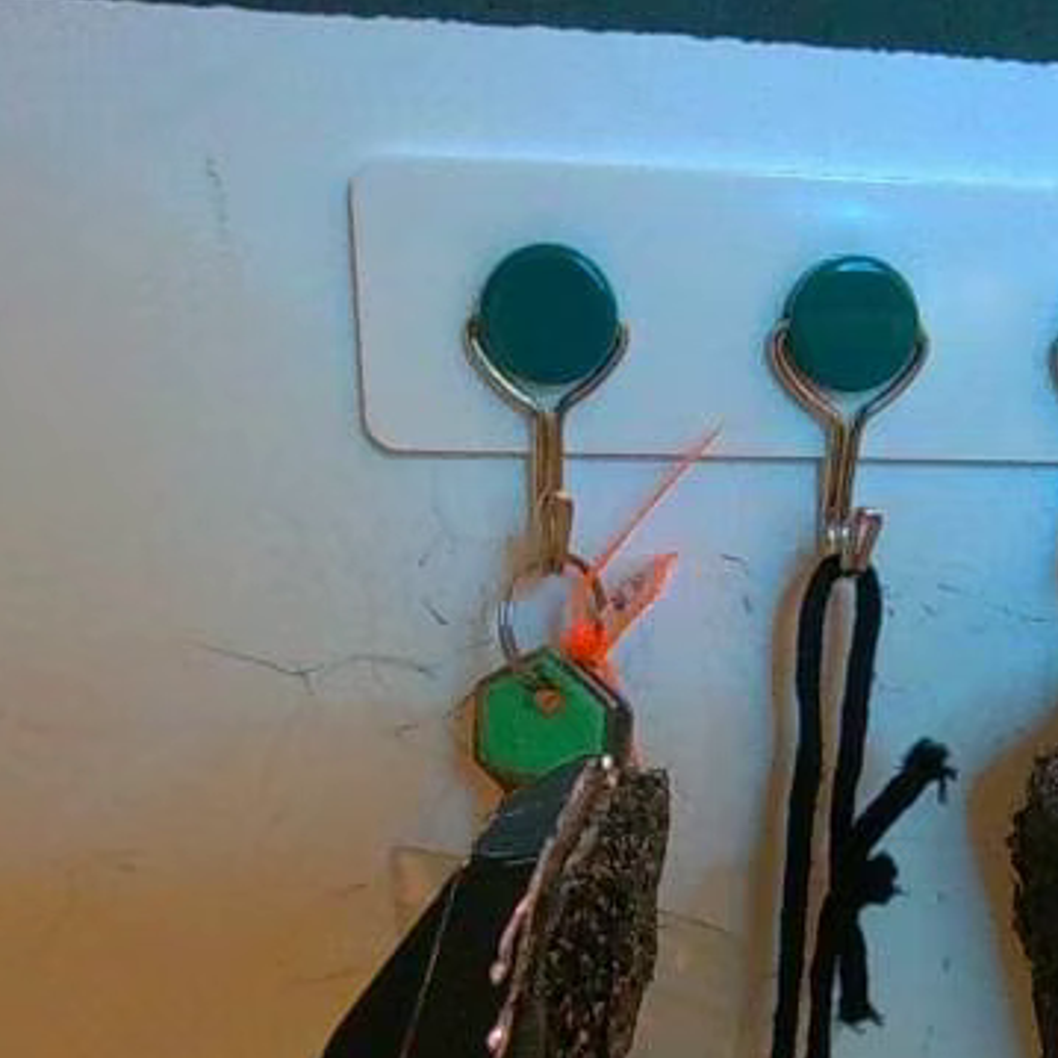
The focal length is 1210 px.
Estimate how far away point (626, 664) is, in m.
0.14
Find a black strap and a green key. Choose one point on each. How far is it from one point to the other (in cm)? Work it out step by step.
Black strap: at (862, 876), depth: about 15.2 cm
Green key: at (546, 714), depth: about 13.3 cm
Gap in the image plane: about 4.3 cm
Depth gap = 15.2 - 13.3 = 1.9 cm
Distance = sqrt(gap in the image plane^2 + depth gap^2) = sqrt(4.3^2 + 1.9^2) = 4.7 cm
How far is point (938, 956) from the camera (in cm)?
15.8
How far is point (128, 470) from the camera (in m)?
0.13
